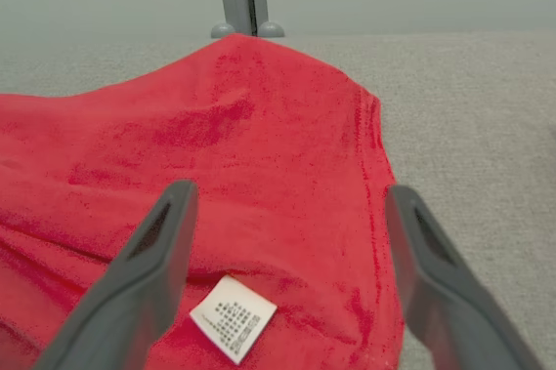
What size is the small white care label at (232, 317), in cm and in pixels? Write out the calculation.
True size ≈ 2.5 cm
Edges: (211, 341), (255, 293)
Apparent size = √((255 - 211)² + (341 - 293)²) = 65 px
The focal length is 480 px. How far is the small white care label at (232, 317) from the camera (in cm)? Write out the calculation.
Depth = focal length × true size / apparent size = 480 × 2.5 / 65 = 18.5 cm
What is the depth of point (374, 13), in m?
0.679
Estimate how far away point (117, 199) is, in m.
0.199
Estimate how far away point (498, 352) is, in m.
0.069
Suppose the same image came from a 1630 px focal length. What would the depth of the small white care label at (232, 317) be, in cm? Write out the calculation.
Depth = focal length × true size / apparent size = 1630 × 2.5 / 65 = 62.7 cm
